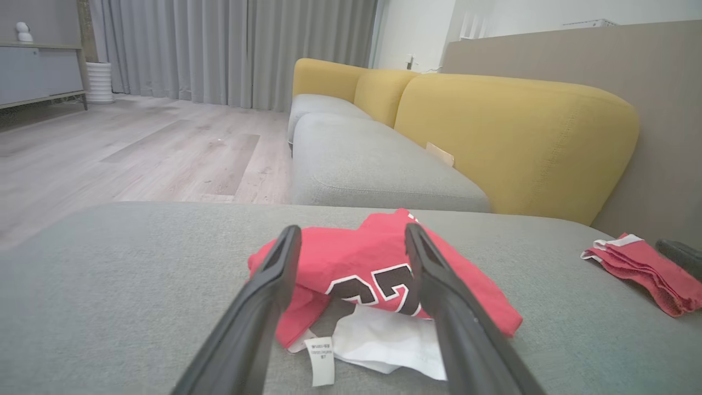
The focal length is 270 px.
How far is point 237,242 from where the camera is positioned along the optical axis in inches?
13.24

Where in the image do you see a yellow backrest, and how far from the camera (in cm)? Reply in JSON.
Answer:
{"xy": [515, 142], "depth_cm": 77.7}

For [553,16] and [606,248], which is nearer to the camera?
[606,248]

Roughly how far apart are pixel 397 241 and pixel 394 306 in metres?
0.068

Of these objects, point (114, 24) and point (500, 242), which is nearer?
point (500, 242)

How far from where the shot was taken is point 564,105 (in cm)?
66.6

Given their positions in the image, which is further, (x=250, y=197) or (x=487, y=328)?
(x=250, y=197)

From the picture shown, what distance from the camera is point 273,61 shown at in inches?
129.11

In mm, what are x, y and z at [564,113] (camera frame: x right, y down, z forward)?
(544, -246, 663)

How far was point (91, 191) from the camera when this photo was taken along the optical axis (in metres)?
1.091

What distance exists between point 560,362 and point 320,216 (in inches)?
13.49

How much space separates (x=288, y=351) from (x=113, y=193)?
1.303 metres

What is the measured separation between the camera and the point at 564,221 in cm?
64.6

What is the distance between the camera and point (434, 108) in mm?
1249

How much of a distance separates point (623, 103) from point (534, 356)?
2.674 ft

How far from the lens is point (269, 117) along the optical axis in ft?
10.065

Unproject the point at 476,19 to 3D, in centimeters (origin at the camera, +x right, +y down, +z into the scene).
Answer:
(81.7, -124.7, 170.5)

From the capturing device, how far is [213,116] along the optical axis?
106.64 inches
